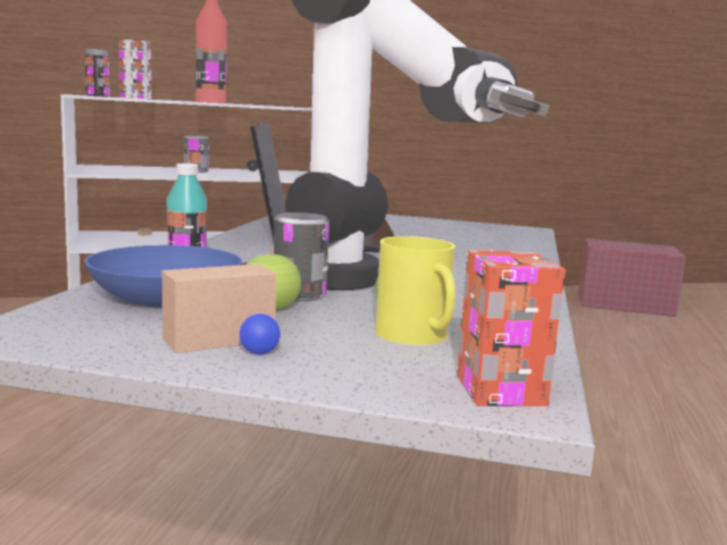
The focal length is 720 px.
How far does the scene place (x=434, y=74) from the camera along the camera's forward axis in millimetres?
1019

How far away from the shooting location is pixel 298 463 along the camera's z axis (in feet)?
5.773

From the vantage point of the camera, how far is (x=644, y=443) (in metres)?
1.981

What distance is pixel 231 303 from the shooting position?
756 millimetres

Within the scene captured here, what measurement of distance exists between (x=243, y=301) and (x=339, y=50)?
407 millimetres

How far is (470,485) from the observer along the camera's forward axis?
170.4 centimetres

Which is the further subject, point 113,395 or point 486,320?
point 113,395

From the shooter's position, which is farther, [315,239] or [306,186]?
[306,186]

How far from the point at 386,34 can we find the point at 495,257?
1.530 ft

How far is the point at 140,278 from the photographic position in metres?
0.830

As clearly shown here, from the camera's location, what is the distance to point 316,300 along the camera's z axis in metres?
0.968

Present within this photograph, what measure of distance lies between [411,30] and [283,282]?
40.1cm

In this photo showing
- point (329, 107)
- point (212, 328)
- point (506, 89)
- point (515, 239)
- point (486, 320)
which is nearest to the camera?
point (486, 320)

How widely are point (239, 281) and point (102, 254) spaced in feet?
0.950

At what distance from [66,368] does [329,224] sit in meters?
0.429

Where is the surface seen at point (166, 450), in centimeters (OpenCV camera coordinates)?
(-49.3, 44.4, 179.0)

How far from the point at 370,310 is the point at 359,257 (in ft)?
0.489

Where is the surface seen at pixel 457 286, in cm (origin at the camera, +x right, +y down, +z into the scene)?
(14.3, 2.2, 108.9)

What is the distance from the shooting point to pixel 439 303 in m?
0.805

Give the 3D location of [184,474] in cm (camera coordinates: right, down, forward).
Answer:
(-42.0, 47.3, 168.2)

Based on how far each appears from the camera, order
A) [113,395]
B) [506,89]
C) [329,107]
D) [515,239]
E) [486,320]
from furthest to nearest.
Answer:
[515,239]
[329,107]
[506,89]
[113,395]
[486,320]

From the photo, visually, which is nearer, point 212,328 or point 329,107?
point 212,328

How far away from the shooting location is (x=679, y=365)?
264.8cm
